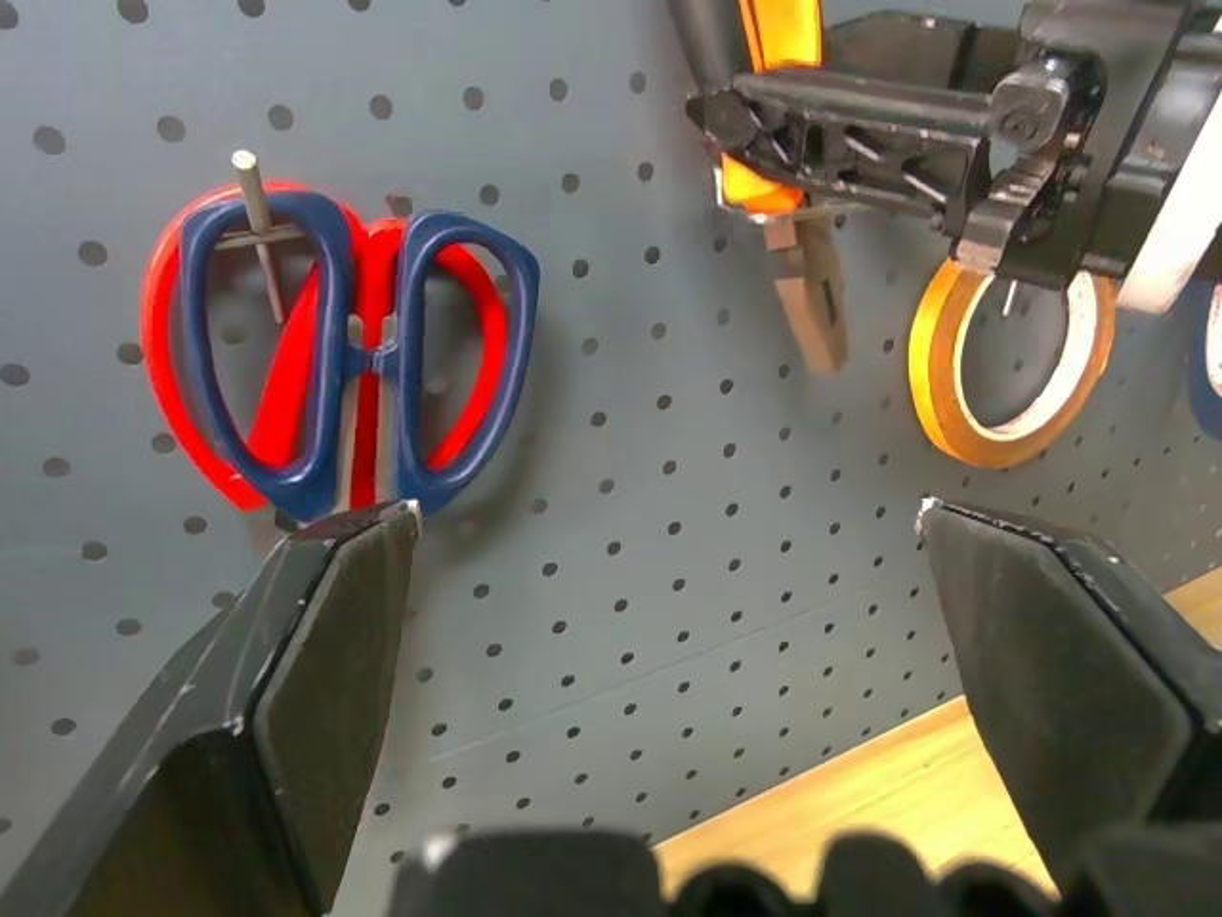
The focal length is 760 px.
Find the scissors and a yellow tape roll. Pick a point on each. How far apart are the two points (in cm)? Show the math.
Scissors: pixel (316, 363), depth ≈ 17.8 cm
Yellow tape roll: pixel (1016, 440), depth ≈ 31.8 cm
Difference in the image plane ≈ 24.4 cm
Depth difference = 31.8 − 17.8 = 14.0 cm
Straight-line distance = √(difference in the image plane² + depth difference²) = √(24.4² + 14.0²) = 28.1 cm
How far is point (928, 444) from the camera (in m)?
0.32
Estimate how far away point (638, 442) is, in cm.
25.6
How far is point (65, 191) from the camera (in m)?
0.17
